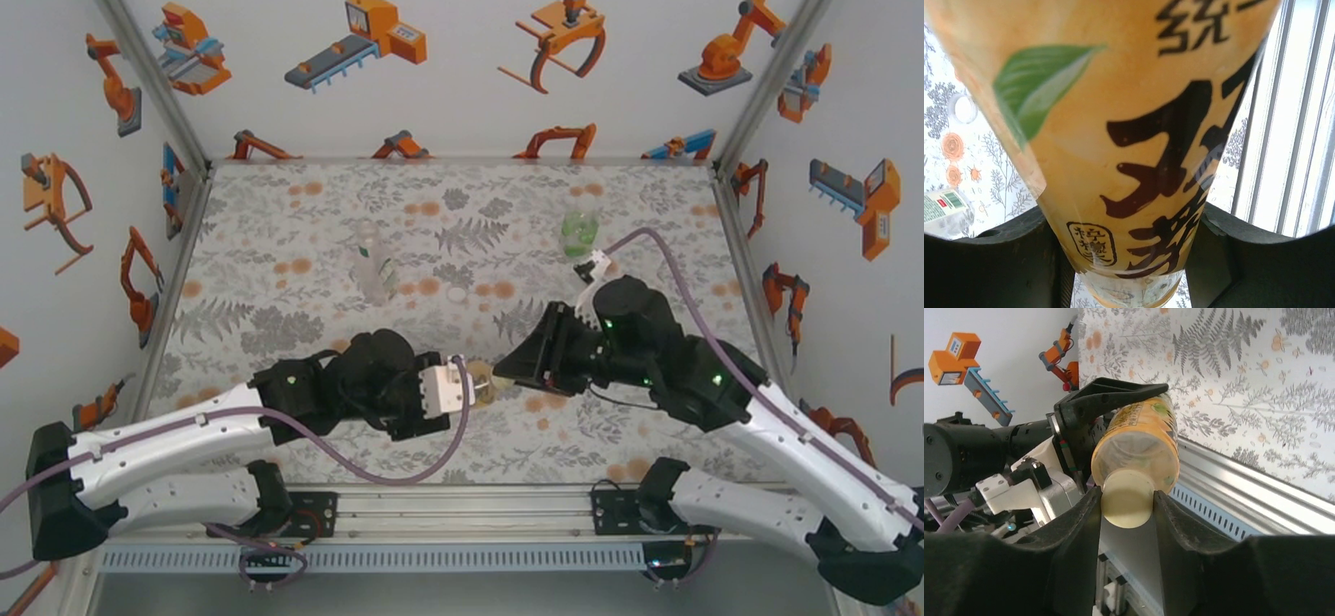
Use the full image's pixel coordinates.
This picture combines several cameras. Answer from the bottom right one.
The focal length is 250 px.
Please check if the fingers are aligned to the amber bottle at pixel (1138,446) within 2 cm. Yes.
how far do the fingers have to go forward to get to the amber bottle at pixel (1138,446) Roughly 3.4 cm.
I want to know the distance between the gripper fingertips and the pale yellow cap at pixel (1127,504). Roughly 1.2 cm.
